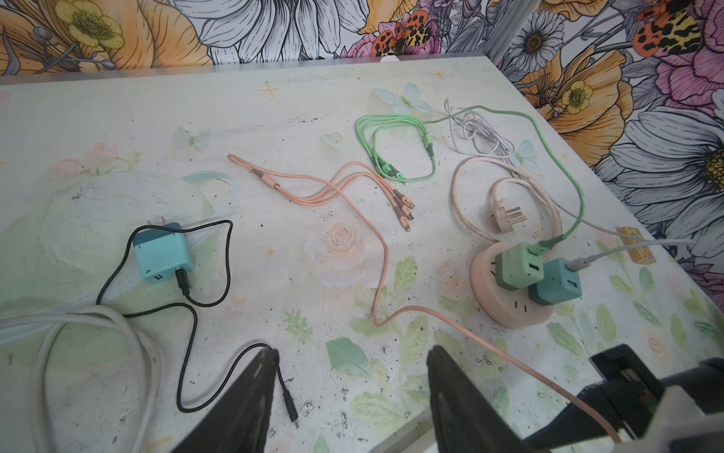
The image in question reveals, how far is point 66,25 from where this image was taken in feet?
1.09

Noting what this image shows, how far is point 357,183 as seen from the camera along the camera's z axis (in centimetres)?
37.4

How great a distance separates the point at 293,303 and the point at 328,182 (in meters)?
0.16

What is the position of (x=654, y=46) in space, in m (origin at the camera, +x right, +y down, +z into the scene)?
(0.560, -0.296, 0.471)

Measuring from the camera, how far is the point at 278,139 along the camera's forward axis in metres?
0.38

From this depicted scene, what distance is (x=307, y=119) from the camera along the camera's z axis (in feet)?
1.34

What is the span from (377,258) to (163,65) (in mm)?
450

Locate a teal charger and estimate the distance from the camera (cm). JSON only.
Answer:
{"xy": [162, 253], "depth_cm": 24.6}

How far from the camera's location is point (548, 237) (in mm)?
413

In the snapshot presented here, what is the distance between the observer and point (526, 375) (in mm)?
299

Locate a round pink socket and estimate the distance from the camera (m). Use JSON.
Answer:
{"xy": [513, 313], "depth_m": 0.300}

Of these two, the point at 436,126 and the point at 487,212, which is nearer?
the point at 487,212

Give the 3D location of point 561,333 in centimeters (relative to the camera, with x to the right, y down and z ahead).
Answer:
(27.6, 14.3, 33.5)

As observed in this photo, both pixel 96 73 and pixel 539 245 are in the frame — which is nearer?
pixel 539 245

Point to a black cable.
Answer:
[187, 306]

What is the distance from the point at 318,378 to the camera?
9.84 inches

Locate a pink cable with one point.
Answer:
(486, 345)

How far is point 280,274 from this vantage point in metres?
0.29

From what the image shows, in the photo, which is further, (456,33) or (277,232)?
(456,33)

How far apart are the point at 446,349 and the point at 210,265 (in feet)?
0.91

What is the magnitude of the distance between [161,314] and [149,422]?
81 millimetres
